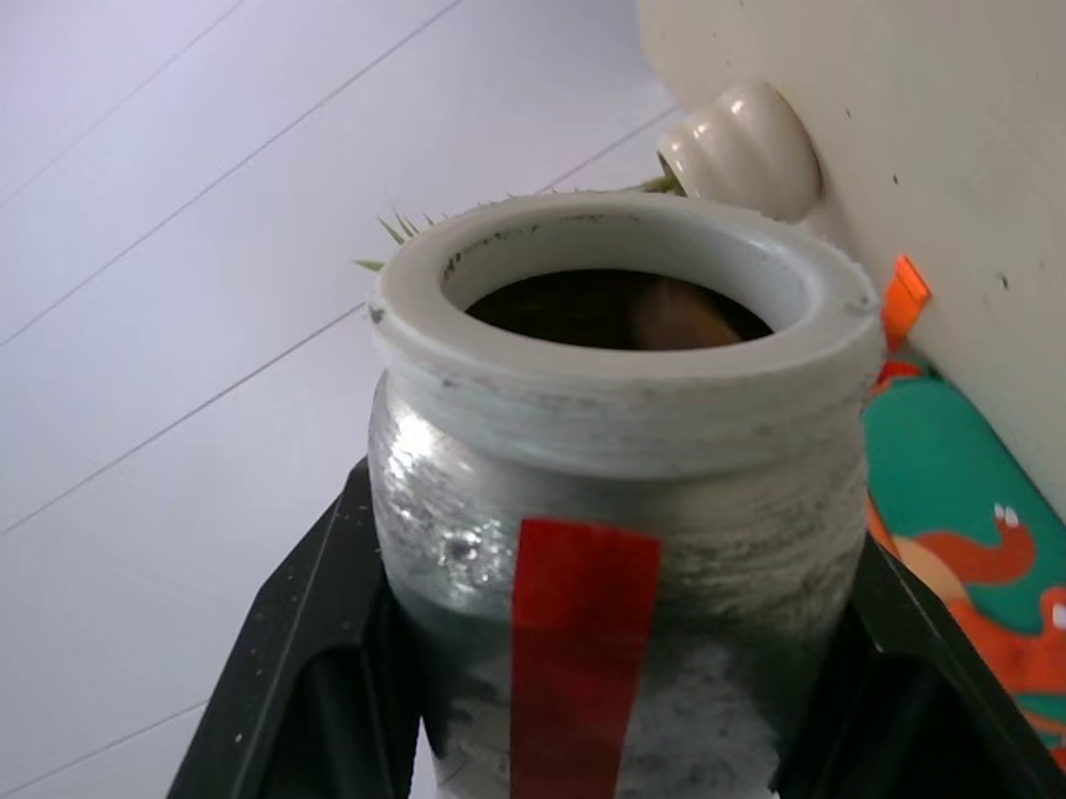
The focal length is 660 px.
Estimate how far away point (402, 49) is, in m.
0.76
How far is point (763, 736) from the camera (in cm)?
6.3
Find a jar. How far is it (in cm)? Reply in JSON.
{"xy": [723, 450], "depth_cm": 5.2}
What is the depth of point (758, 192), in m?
0.35
